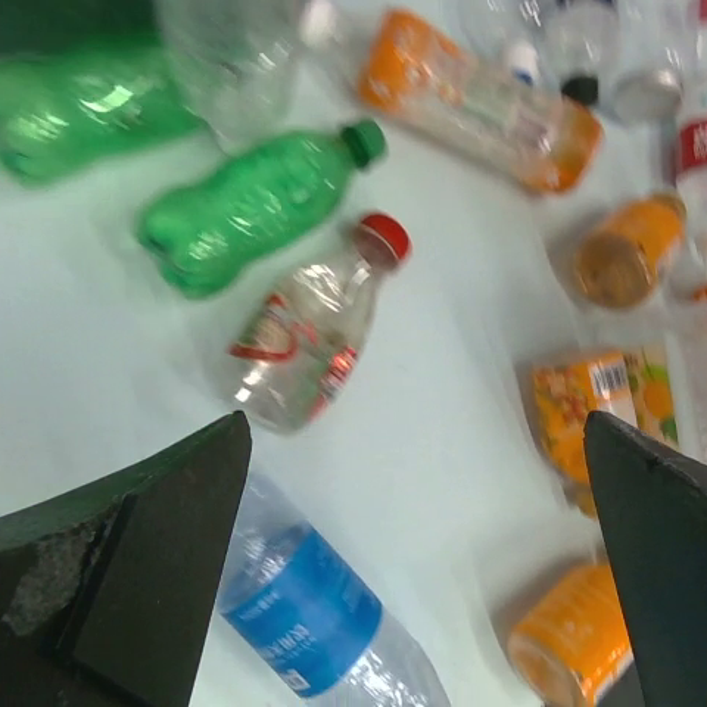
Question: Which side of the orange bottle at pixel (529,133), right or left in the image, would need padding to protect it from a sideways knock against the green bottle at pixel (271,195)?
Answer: Left.

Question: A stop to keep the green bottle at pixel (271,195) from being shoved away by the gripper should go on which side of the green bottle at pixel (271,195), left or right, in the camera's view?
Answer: Left.

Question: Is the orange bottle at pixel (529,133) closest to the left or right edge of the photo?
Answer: Right.

